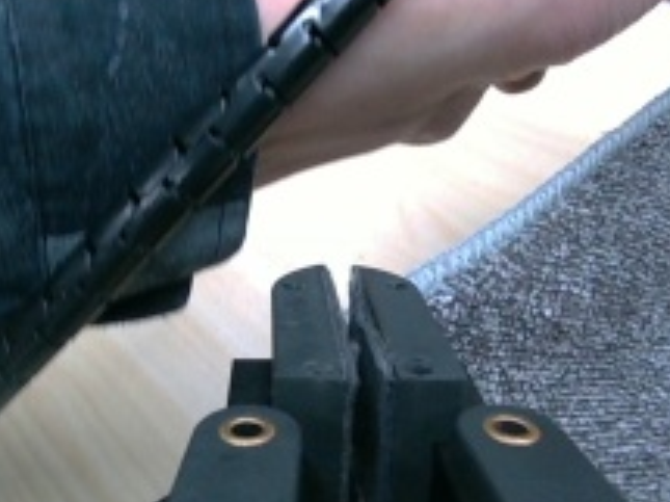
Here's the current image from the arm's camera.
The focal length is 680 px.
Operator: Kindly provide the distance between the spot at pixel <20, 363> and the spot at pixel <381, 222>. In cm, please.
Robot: around 20.3 cm
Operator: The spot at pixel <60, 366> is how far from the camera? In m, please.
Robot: around 0.235 m
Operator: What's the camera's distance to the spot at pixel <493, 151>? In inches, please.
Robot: around 14.3 in
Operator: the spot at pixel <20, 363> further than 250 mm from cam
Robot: no
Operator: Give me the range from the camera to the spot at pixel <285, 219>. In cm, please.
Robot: around 30.9 cm
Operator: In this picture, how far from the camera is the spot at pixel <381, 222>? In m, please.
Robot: around 0.311 m
